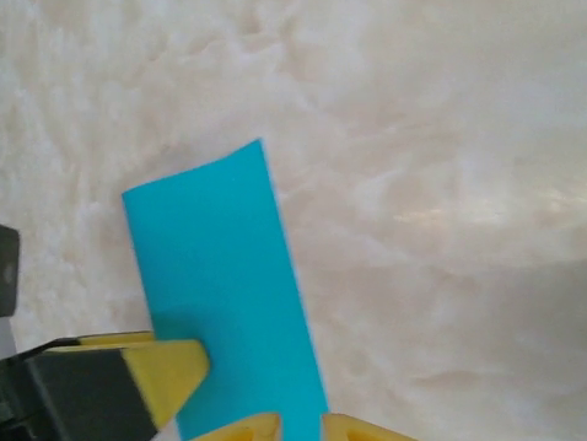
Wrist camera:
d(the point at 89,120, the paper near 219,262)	16.3 centimetres.
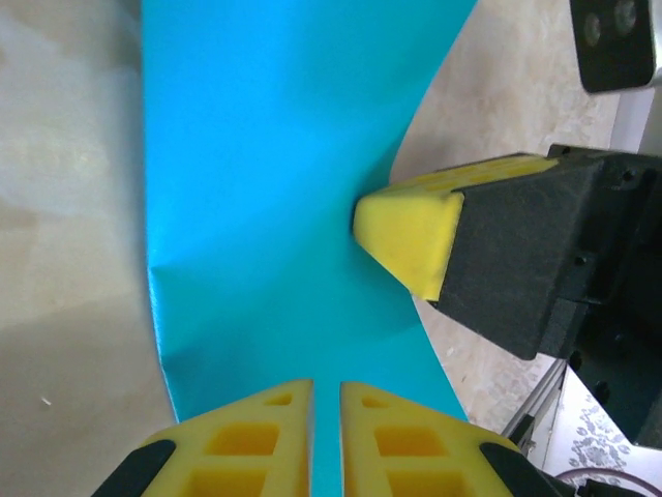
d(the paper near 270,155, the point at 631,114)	63.7 centimetres.
